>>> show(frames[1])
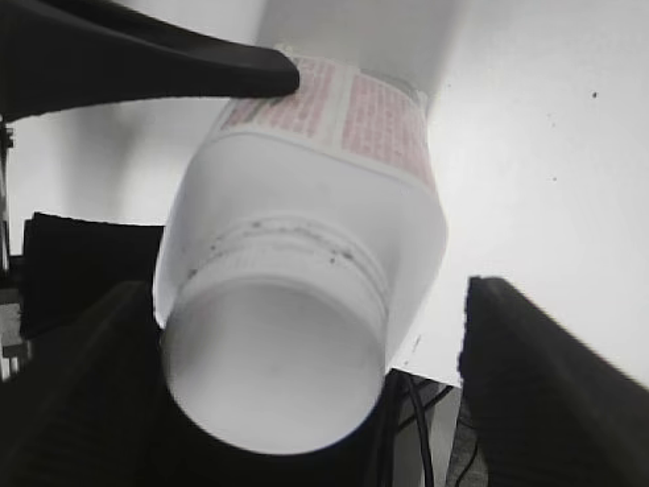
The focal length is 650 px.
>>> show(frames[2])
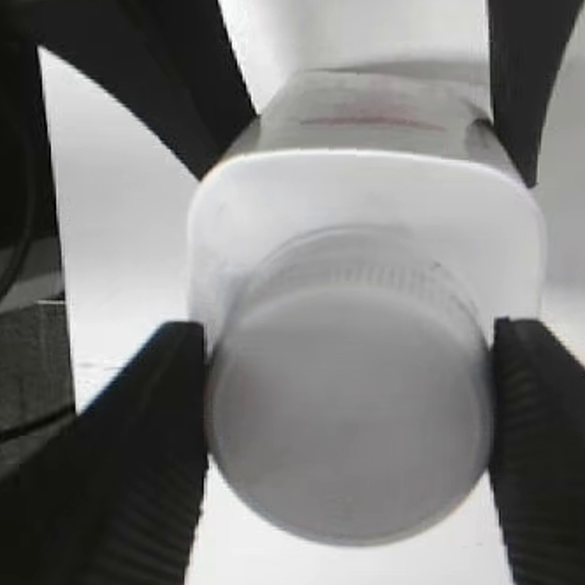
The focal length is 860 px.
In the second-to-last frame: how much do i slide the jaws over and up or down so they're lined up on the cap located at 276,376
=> left 6 mm, down 1 mm
